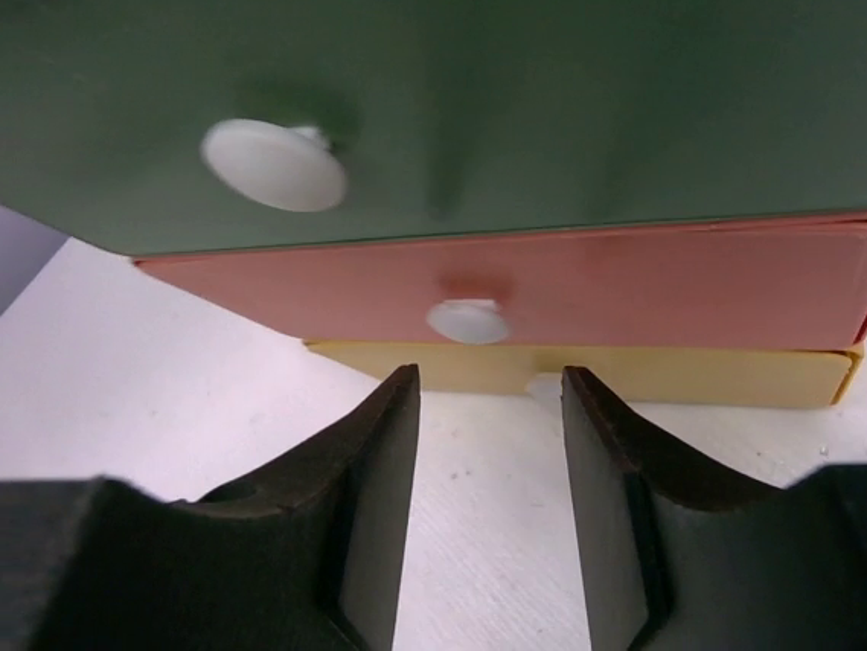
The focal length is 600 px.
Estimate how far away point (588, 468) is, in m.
0.104
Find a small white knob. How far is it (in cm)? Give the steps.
Location: (279, 166)
Edge pixels: (203, 157), (345, 174)
Size in pixels = √((345 − 203)² + (174 − 157)²) = 143 px
Actual size ≈ 2.4 cm
Distance = focal length × actual size ÷ size in pixels = 600 × 2.4 ÷ 143 = 10.1 cm
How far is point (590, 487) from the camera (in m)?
0.103
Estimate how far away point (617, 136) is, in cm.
9.1
